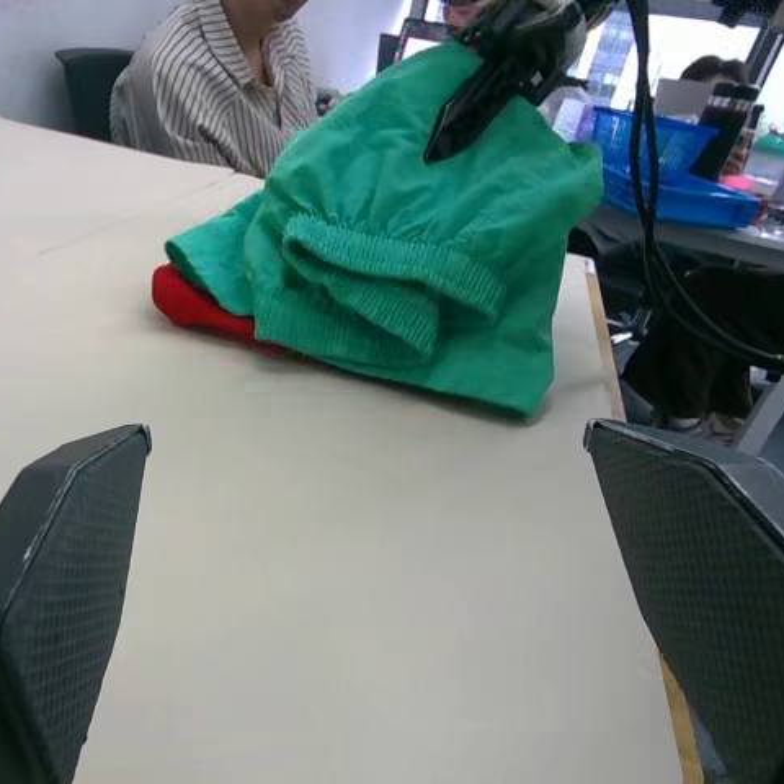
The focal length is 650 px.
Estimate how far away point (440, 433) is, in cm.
32.7
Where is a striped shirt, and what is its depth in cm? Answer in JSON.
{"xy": [213, 84], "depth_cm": 95.3}
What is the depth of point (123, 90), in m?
0.964
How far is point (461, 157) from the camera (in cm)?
39.3
